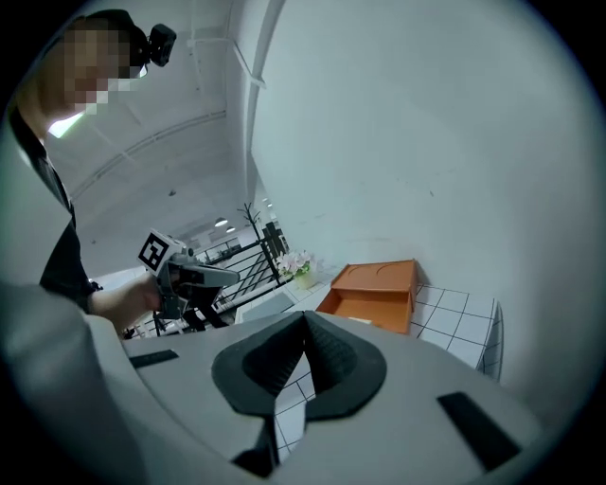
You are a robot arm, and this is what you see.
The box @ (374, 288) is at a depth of 35.4 centimeters.
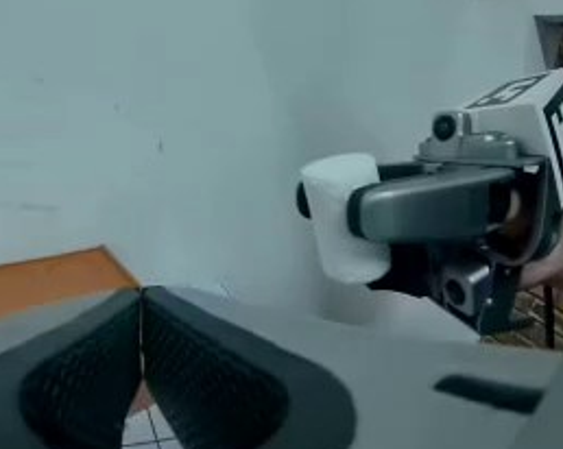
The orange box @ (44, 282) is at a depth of 39.4 centimeters.
